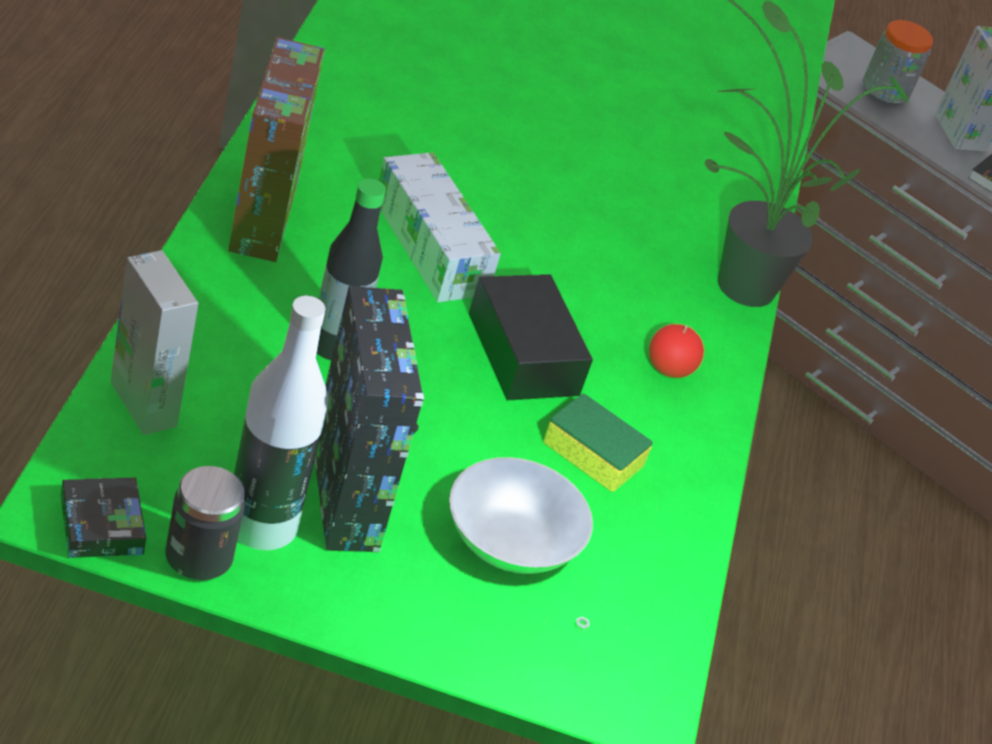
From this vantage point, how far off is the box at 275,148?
216 centimetres
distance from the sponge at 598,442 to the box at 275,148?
50 centimetres
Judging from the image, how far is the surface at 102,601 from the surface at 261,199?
83 centimetres
